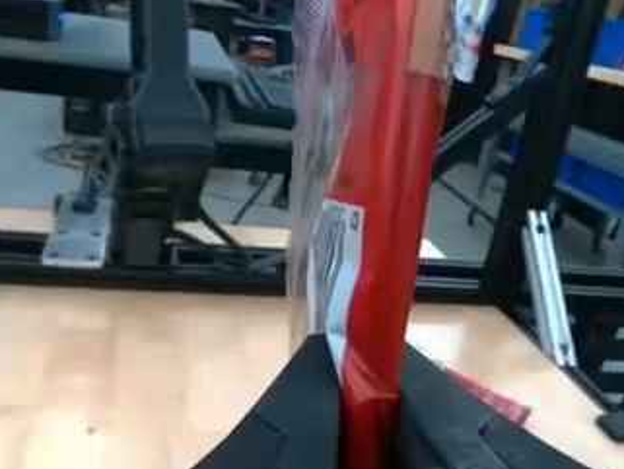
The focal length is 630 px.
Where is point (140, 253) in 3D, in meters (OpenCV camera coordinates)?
(-0.151, 0.017, 0.551)

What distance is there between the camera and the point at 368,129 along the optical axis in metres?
0.09

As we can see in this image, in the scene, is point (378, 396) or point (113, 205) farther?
point (113, 205)

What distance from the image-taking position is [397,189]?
0.258 ft

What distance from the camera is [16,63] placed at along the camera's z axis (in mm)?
828

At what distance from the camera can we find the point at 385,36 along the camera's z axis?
8.2 centimetres

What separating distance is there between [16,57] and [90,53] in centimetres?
9.3

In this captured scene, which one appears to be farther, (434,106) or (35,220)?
(35,220)

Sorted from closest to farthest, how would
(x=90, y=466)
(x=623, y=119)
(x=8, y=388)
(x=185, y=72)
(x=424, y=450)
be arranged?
1. (x=424, y=450)
2. (x=90, y=466)
3. (x=8, y=388)
4. (x=185, y=72)
5. (x=623, y=119)

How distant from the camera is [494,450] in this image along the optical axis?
66 millimetres

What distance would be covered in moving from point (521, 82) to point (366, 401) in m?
0.55

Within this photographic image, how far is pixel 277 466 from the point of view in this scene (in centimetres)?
6.2

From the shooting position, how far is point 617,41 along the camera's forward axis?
9.975 feet

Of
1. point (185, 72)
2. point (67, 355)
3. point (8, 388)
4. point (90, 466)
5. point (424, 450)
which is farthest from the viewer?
point (185, 72)

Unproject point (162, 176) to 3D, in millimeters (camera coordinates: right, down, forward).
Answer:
(-124, -48, 520)

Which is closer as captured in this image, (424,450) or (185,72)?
(424,450)

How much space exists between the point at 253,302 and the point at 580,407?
28.3 centimetres

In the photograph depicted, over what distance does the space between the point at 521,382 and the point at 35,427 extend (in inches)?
14.54

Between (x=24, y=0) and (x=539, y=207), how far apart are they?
2.354 ft

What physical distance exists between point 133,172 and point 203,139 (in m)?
0.06

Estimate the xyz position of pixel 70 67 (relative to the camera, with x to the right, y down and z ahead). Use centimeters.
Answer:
(-32.3, -22.3, 84.2)

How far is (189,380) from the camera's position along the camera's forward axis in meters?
0.44

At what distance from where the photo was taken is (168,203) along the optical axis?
547mm
